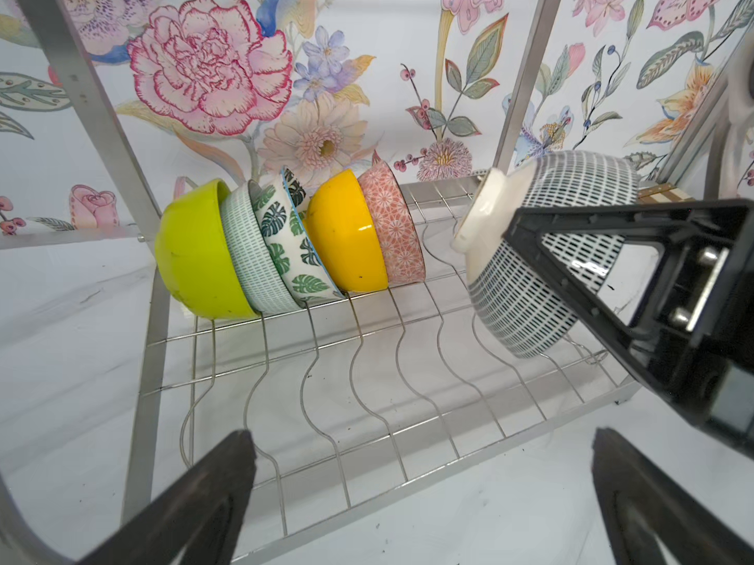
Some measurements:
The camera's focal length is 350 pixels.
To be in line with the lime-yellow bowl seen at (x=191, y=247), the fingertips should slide 6 inches left.
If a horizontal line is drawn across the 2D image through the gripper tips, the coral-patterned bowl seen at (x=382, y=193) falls above it.
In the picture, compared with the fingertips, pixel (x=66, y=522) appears lower.
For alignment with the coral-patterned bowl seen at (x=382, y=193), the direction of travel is left.
